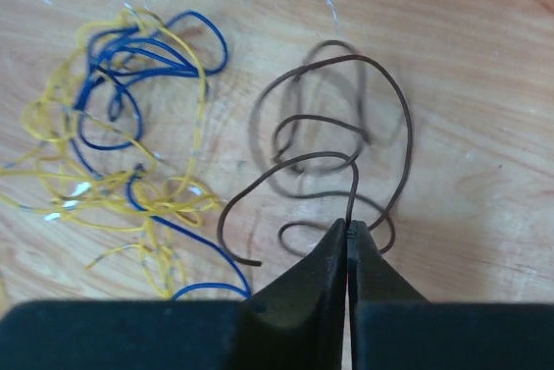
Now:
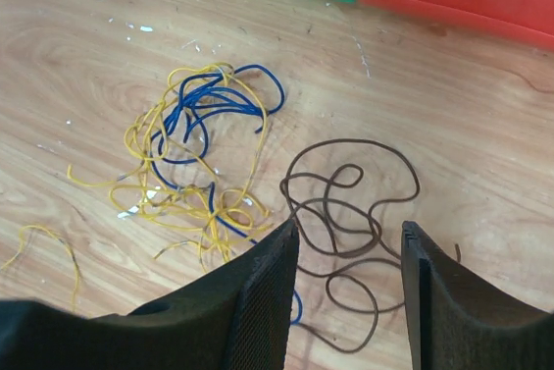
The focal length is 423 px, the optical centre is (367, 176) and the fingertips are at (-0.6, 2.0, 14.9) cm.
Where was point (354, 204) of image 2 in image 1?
[325, 184]
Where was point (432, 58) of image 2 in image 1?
out of view
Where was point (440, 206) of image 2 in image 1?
[436, 181]
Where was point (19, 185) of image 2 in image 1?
out of view
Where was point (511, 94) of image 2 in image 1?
[524, 25]
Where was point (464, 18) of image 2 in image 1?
out of view
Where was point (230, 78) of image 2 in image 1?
[153, 29]
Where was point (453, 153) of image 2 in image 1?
[451, 109]
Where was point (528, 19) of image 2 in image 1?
out of view
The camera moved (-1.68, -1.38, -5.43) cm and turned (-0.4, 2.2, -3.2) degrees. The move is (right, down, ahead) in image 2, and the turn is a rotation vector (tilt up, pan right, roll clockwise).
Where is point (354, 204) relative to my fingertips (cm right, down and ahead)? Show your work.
Same point in image 1: (325, 184)
Lens distortion: small
Without the rotation = (325, 184) rotated by (0.4, -2.2, 3.2) degrees = (308, 178)
Shift in x = 308 - 354 = -46 px
Pixels from centre = 308 - 367 = -59 px
Depth = (focal length * move right - pixels from centre * move ahead) / shift = (423 * (-1.68) - (-59) * (-5.43)) / (-46) = (-710.64 - 320.37) / (-46) = -1031.01 / (-46) = 22.4 cm
Right of the camera = (x - centre x) * depth / focal length = (354 - 367) * 22.4 / 423 = -0.7 cm
Down from the camera = (y - centre y) * depth / focal length = (204 - 176) * 22.4 / 423 = 1.5 cm
From the fingertips = (right, down, depth) - fingertips = (-0.7, 1.5, 22.4) - (-0.6, 2.0, 14.9) = (-0.1, -0.5, 7.5) cm
Between the fingers? no
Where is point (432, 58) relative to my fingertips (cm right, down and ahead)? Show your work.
Same point in image 1: out of view, so can't triangulate
Estimated depth ≈ 22.4 cm
Right of the camera = (x - centre x) * depth / focal length = (432 - 367) * 22.4 / 423 = 3.4 cm
Down from the camera = (y - centre y) * depth / focal length = (58 - 176) * 22.4 / 423 = -6.2 cm
From the fingertips = (right, down, depth) - fingertips = (3.4, -6.2, 22.4) - (-0.6, 2.0, 14.9) = (4.0, -8.2, 7.5) cm
Between the fingers? no
